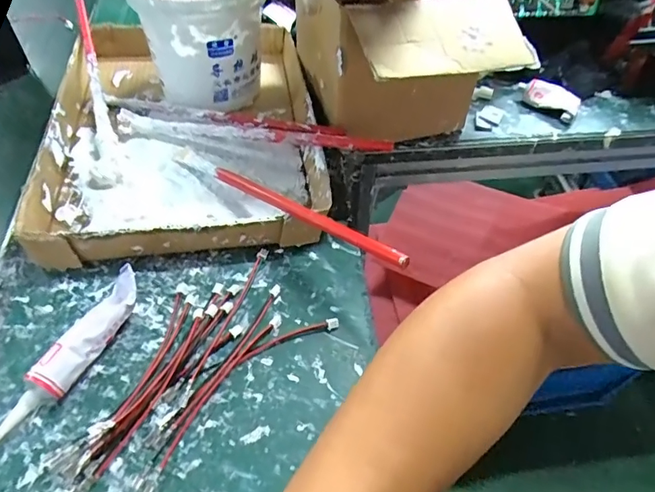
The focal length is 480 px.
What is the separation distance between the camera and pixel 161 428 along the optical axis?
301mm

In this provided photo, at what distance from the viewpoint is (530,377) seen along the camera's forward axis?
0.232 metres

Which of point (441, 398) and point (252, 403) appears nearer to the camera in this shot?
point (441, 398)

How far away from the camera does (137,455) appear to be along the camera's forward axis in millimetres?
294

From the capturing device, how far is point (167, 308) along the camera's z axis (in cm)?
35.9

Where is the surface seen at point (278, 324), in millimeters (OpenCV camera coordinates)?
(-35, 58, 349)

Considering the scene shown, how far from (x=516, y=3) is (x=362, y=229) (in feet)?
1.016

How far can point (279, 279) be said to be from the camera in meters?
0.378

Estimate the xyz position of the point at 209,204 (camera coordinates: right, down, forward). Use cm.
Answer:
(-10.3, -3.6, 42.4)

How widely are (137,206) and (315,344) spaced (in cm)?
20.0

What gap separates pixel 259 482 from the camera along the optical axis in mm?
286

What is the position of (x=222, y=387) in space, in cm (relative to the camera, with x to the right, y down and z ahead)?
(-7.1, 9.5, 32.2)

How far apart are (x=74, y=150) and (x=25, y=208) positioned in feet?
0.355

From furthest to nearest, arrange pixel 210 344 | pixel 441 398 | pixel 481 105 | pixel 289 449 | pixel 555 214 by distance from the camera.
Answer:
pixel 555 214, pixel 481 105, pixel 210 344, pixel 289 449, pixel 441 398

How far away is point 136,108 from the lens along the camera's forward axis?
0.496m

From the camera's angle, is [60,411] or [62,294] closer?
[60,411]

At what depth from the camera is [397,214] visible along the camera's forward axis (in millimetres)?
994

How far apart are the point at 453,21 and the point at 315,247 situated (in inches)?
8.04

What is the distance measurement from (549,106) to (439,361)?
15.79 inches

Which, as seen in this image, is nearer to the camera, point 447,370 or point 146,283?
point 447,370

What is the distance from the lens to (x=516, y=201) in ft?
3.229

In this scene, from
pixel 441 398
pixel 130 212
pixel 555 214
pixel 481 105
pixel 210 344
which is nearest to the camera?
pixel 441 398

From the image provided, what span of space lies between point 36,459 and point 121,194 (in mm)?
218
